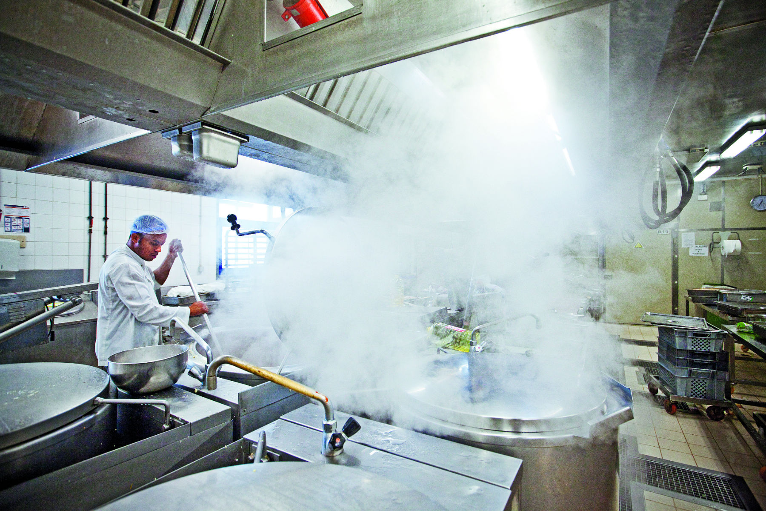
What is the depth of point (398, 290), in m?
2.303
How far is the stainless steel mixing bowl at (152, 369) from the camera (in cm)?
118.2
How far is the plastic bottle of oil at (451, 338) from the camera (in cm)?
199.3
